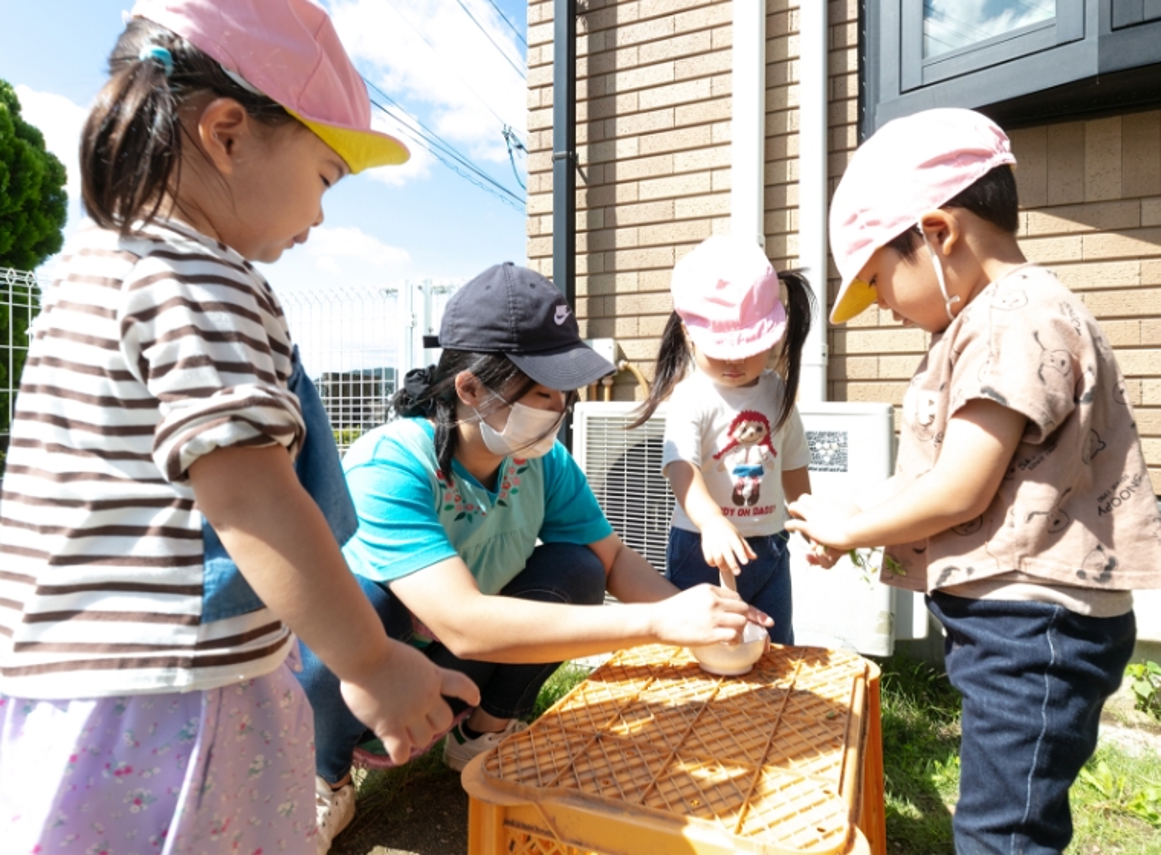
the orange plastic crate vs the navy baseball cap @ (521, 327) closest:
the orange plastic crate
